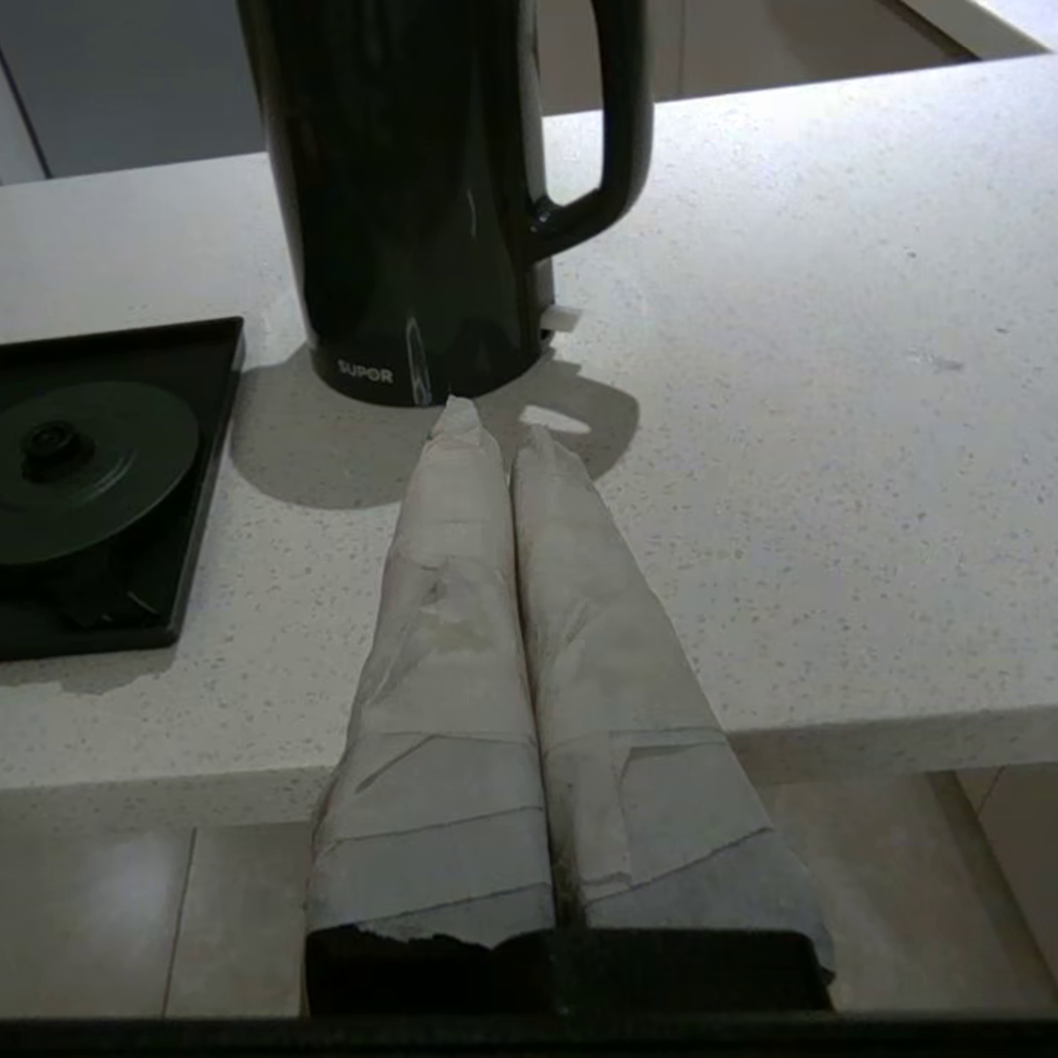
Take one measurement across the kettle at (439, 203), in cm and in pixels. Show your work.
True size ≈ 16.6 cm
Endpoints: (279, 203), (635, 203)
Apparent size = 635 - 279 = 356 px
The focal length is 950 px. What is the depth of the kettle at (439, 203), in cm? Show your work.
Depth = focal length * true size / apparent size = 950 * 16.6 / 356 = 44.3 cm
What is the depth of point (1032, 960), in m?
1.045
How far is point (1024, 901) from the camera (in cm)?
108.4
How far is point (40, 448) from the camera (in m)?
0.460
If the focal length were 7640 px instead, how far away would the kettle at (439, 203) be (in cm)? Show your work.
Depth = focal length * true size / apparent size = 7640 * 16.6 / 356 = 356.2 cm
